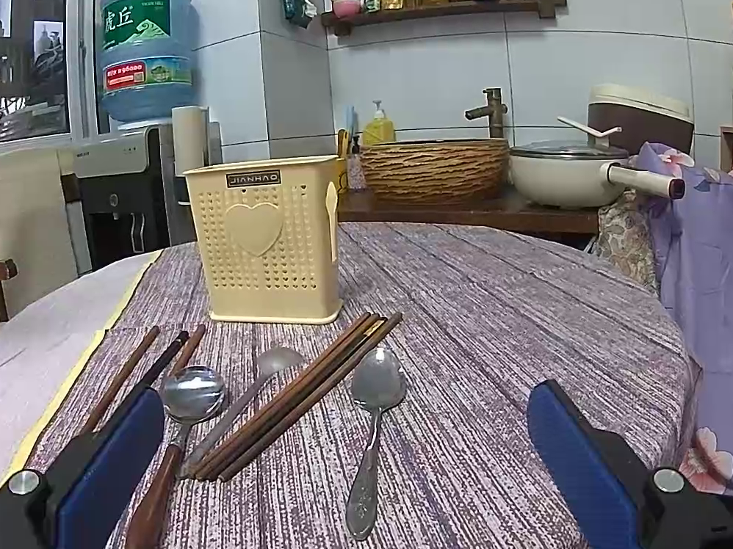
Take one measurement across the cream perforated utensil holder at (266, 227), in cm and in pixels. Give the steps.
True size: about 13.5 cm
Edges: (198, 243), (337, 239)
Apparent size = sqrt((337 - 198)^2 + (243 - 239)^2) = 139 px
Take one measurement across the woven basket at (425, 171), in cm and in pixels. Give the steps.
True size: about 13.4 cm
Edges: (434, 141), (436, 200)
Apparent size = sqrt((436 - 434)^2 + (200 - 141)^2) = 59 px
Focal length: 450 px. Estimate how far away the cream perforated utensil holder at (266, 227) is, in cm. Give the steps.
Depth = focal length * true size / apparent size = 450 * 13.5 / 139 = 43.7 cm
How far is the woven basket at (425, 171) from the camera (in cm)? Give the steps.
Depth = focal length * true size / apparent size = 450 * 13.4 / 59 = 102.2 cm
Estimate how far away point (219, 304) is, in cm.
44.6
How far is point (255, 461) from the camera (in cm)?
23.8
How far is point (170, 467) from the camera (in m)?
0.226
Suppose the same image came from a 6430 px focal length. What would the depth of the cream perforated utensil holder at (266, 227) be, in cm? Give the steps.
Depth = focal length * true size / apparent size = 6430 * 13.5 / 139 = 624.5 cm
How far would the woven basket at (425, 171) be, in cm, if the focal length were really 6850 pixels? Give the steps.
Depth = focal length * true size / apparent size = 6850 * 13.4 / 59 = 1555.8 cm
